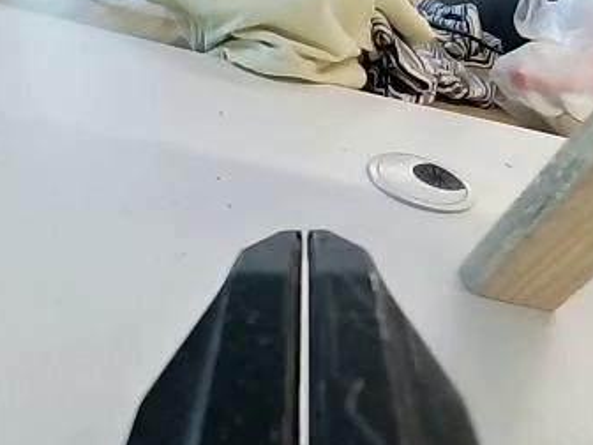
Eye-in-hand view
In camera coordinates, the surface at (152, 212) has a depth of 20.3 centimetres.
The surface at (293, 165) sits 26.2 centimetres from the camera.
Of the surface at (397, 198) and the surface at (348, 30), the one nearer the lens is the surface at (397, 198).
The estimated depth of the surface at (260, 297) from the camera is 7.2 centimetres.
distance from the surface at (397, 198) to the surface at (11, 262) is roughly 16.8 centimetres
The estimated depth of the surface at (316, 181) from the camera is 25.4 centimetres.
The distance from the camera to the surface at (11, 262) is 16.6 centimetres.
